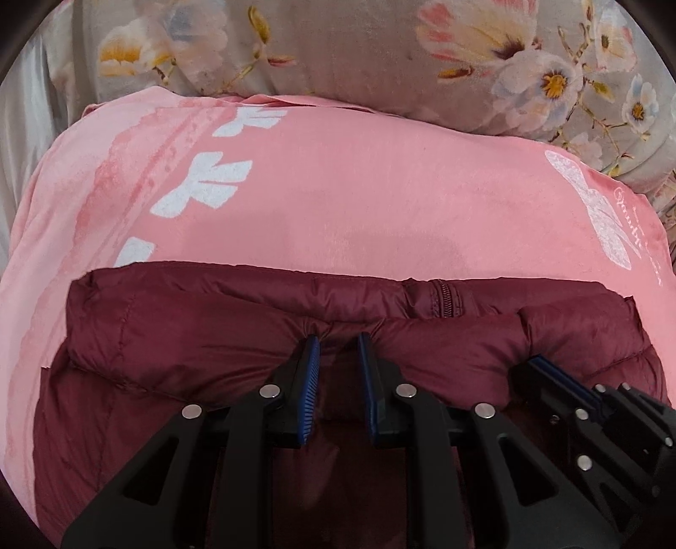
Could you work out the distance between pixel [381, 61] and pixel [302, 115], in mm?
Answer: 144 millimetres
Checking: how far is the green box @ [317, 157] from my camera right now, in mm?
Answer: I can't find the green box in this picture.
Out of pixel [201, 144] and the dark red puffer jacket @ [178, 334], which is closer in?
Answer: the dark red puffer jacket @ [178, 334]
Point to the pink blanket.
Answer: [380, 203]
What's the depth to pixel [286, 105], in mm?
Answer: 358 millimetres
